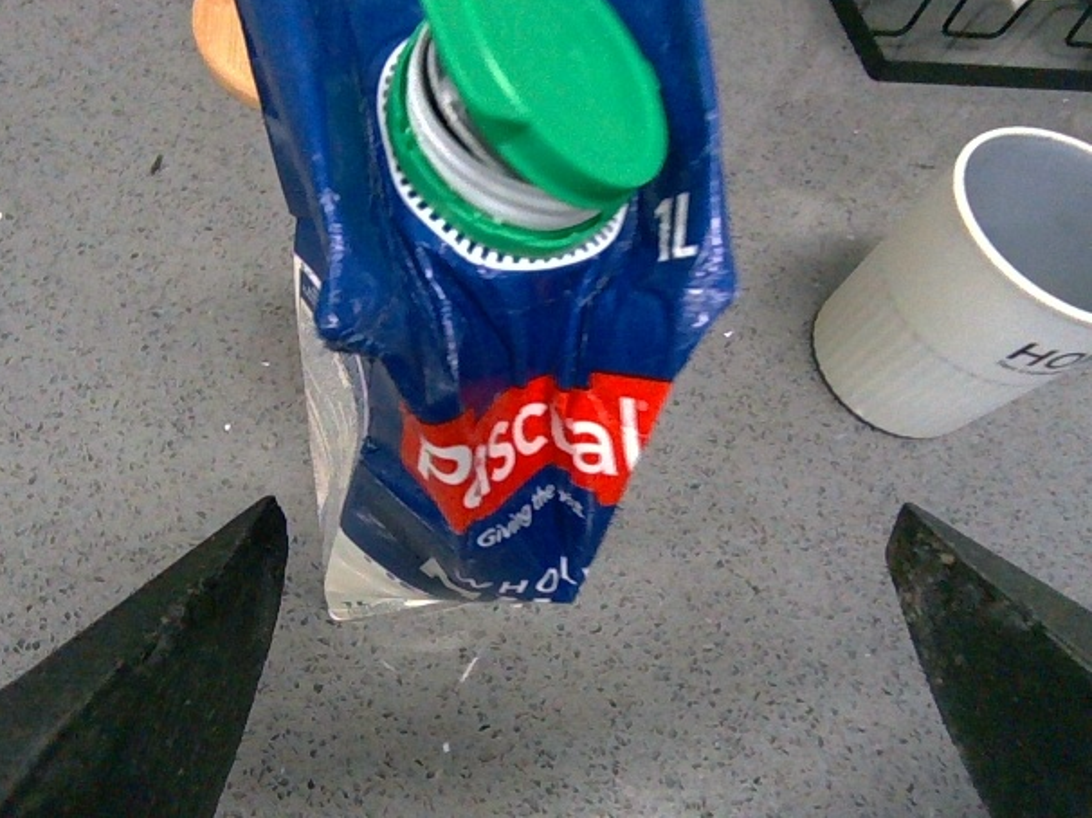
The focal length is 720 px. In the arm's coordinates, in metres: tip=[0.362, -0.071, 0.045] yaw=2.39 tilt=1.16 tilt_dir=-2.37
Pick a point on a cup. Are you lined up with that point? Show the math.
Cup: pixel (966, 312)
Spot straight below the gripper: (587, 527)
Gap right in the picture ≈ 0.142 m
Gap up in the picture ≈ 0.112 m
Picture right, in the arm's axes = (cos(yaw), sin(yaw)) = (cos(2.39), sin(2.39)) = (-0.731, 0.683)
Picture up, in the arm's axes = (-sin(yaw), cos(yaw)) = (-0.683, -0.731)
Move = gap right × picture right + gap up × picture up = 0.142 × (-0.731, 0.683) + 0.112 × (-0.683, -0.731) = (-0.180, 0.015) m
Target = tip + move = (0.362, -0.071) + (-0.180, 0.015) = (0.182, -0.056) m
Length of the move = √((-0.180)² + 0.015²) = 0.181 m
Lined up (within 0.02 m)? 0.181 ≥ 0.02, so no
